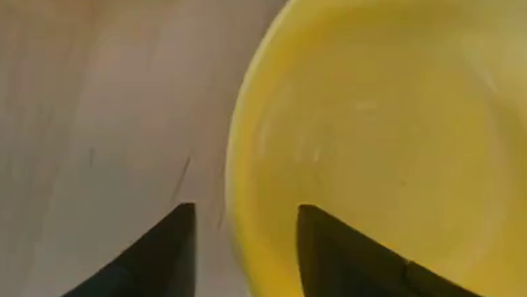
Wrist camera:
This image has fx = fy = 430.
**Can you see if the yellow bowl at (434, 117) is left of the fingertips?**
no

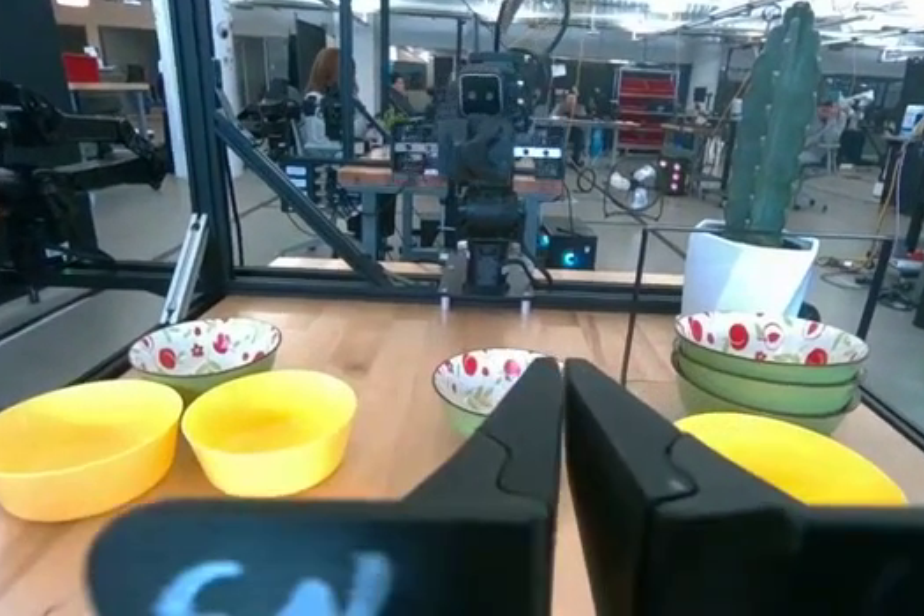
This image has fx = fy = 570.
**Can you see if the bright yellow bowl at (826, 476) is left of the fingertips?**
no

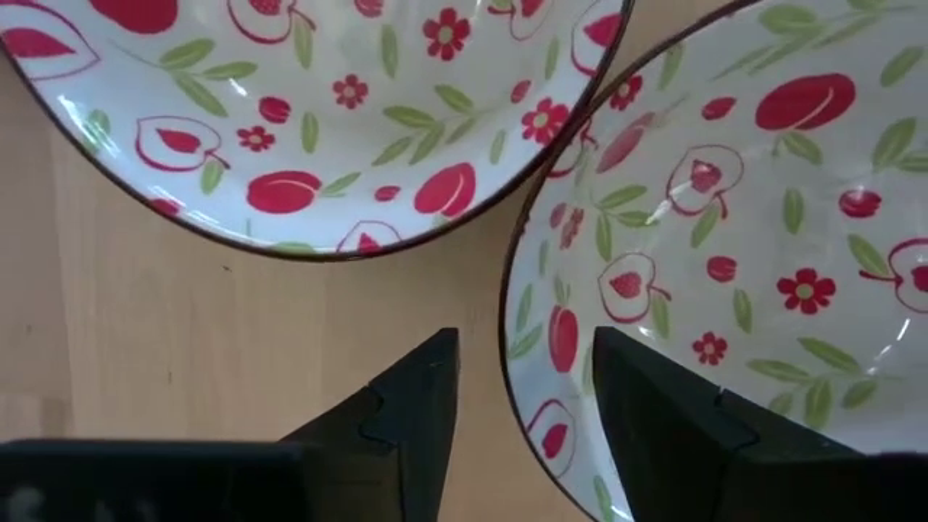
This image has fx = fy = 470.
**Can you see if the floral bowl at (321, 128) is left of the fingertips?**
yes

